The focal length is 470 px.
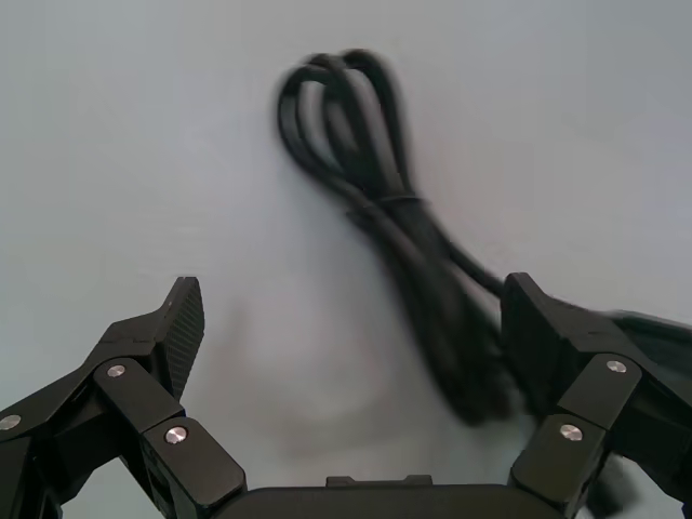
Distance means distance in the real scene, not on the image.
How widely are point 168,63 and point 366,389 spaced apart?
20.7cm

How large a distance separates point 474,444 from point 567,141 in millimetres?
130

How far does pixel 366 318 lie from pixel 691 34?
189 millimetres

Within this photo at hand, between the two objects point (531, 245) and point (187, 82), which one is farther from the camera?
point (187, 82)

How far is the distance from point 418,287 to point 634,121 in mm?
117

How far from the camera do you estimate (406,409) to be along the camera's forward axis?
0.567 feet

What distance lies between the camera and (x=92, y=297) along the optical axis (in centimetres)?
20.9

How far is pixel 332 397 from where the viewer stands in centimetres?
17.8

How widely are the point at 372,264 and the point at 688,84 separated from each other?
0.153 metres

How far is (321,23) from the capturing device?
24.9 centimetres

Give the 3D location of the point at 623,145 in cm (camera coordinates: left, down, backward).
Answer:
(-11.4, -4.7, -19.9)

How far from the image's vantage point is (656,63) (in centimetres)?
21.0

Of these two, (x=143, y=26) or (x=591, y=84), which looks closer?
(x=591, y=84)

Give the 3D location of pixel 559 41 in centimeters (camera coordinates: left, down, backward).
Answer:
(-9.8, -10.0, -22.2)

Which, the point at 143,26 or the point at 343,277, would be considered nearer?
the point at 343,277

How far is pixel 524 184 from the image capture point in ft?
0.652

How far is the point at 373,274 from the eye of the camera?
19.2 cm

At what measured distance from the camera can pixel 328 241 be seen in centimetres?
20.1

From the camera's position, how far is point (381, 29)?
9.40 inches

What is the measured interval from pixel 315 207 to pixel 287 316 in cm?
5.0

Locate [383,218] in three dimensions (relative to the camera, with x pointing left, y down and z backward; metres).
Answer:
(-0.014, -0.016, -0.187)
